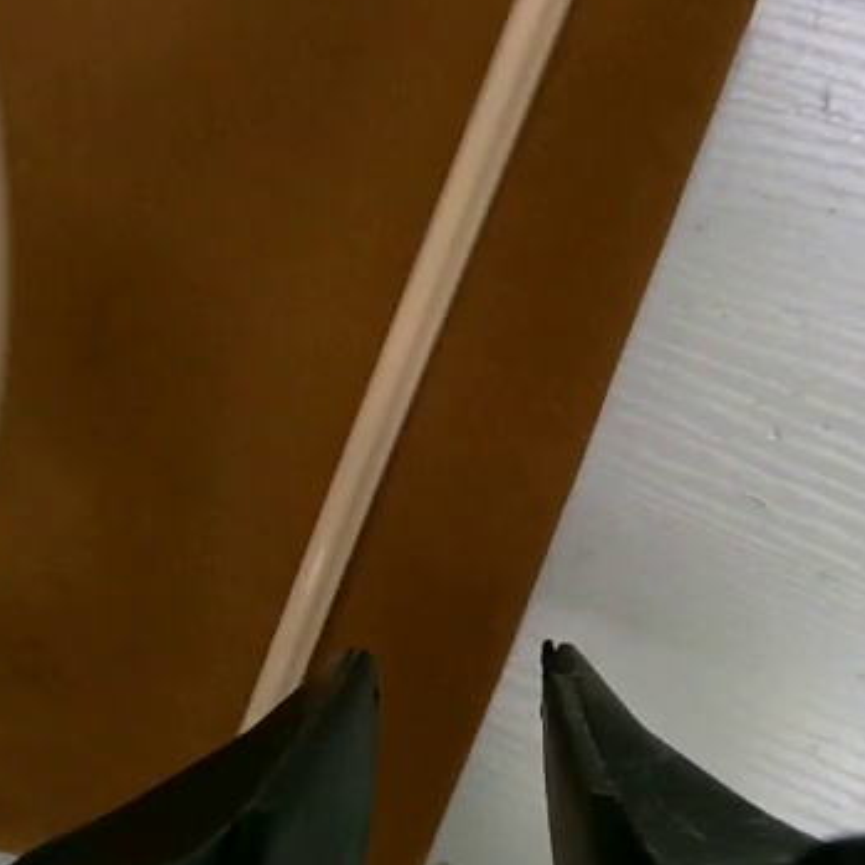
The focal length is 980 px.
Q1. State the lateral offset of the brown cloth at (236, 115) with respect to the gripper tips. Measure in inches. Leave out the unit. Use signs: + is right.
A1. -1.7

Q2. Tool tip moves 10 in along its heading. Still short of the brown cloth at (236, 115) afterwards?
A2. No

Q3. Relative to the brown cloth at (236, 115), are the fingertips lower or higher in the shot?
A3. Lower

